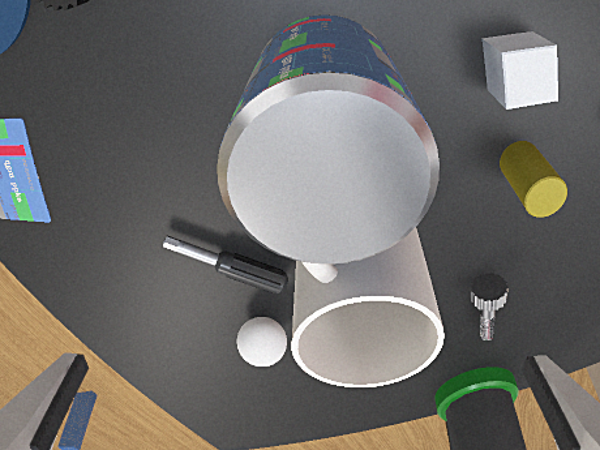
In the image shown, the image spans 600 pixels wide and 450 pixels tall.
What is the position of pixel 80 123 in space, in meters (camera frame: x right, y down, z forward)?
(-0.138, -0.064, 0.243)

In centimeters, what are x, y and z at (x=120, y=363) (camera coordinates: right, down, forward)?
(-18.4, 14.0, 40.1)

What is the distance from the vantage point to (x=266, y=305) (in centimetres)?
33.6

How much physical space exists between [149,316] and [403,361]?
225mm

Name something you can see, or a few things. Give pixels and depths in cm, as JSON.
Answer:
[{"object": "can", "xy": [328, 146], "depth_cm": 12.9}, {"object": "cylinder", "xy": [532, 179], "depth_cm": 21.1}, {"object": "block", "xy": [521, 69], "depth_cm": 18.4}, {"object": "screwdriver", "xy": [234, 266], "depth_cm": 29.1}, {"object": "mug", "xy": [367, 328], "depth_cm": 25.8}, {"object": "ball", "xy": [261, 342], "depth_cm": 31.4}]

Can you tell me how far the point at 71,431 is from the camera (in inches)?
77.02

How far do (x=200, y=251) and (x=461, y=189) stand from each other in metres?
0.178

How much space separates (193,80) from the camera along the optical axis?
8.94 inches

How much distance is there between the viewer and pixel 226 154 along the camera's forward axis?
134 millimetres

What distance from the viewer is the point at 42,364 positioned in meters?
2.034

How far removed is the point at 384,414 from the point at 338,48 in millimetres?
413

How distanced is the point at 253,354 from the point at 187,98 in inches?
7.45

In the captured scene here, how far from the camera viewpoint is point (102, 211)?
0.285 meters

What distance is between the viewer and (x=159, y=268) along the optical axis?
1.035 ft

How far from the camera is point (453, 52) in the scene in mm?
211
